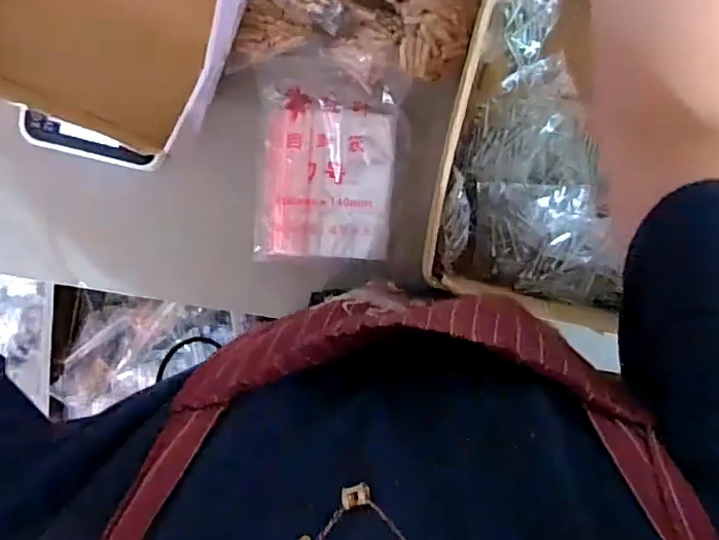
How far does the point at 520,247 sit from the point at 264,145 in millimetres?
265

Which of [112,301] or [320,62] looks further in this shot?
[112,301]

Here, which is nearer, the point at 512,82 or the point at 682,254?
the point at 682,254

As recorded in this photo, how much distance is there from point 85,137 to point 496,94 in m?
0.405

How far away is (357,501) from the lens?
0.222 metres

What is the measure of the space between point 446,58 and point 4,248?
50.1 centimetres

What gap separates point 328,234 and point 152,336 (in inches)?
17.36

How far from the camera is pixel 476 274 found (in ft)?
1.829

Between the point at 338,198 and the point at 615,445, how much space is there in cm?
39.2

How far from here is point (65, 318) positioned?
91.4 centimetres

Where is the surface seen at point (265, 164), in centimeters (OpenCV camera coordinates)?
(-9.3, -10.6, 58.5)

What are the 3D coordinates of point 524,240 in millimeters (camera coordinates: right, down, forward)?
(147, -27, 534)

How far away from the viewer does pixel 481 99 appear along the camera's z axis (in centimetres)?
56.4

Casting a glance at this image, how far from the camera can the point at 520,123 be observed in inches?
21.75

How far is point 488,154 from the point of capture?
55.5cm

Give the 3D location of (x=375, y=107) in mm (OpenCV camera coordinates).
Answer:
(16, -155, 563)

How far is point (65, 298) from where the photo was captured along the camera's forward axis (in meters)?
0.910

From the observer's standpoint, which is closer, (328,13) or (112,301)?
(328,13)

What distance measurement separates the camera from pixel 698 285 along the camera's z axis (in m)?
0.288

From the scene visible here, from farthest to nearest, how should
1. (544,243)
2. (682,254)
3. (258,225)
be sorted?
1. (258,225)
2. (544,243)
3. (682,254)

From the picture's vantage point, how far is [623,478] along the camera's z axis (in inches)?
9.02

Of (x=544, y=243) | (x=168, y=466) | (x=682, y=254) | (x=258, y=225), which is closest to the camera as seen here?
(x=168, y=466)
